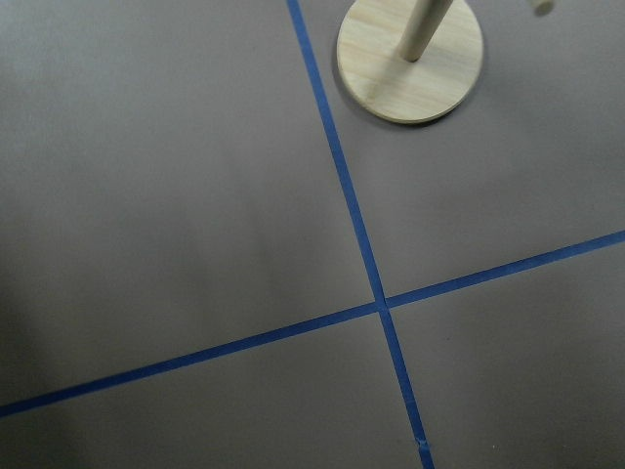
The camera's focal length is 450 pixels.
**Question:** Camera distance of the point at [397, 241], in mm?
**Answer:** 410 millimeters.

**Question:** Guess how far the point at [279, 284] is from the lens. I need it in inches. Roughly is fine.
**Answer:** 16 inches.

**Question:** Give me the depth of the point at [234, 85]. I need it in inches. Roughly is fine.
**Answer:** 16 inches.

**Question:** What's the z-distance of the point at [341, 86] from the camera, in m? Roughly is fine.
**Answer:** 0.41 meters.

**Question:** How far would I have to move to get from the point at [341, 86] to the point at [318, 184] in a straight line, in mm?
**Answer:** 89 millimeters.

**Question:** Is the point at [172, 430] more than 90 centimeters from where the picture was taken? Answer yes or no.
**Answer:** No.

